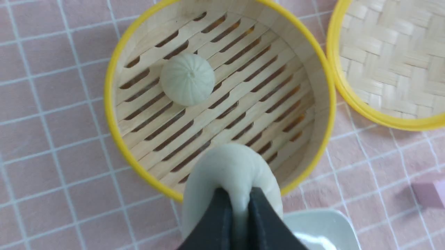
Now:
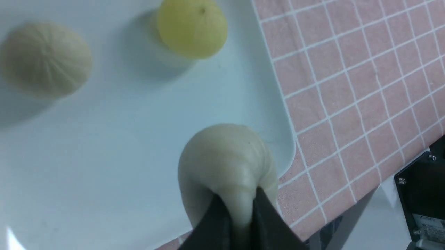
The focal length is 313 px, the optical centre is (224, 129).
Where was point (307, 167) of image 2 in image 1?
out of view
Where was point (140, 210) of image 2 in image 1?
out of view
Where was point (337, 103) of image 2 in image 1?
out of view
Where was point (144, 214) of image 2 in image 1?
out of view
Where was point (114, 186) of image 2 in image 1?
out of view
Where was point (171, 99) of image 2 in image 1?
out of view
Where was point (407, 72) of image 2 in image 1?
out of view
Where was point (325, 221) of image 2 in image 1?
out of view
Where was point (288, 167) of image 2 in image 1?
out of view
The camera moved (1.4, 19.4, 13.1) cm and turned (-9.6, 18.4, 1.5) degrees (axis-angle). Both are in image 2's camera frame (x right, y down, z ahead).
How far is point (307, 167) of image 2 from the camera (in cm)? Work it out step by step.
In image 1: out of view, so can't triangulate
Depth by eye ≈ 32.0 cm
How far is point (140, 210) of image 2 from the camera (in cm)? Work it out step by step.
In image 1: out of view, so can't triangulate
Depth by eye ≈ 22.3 cm
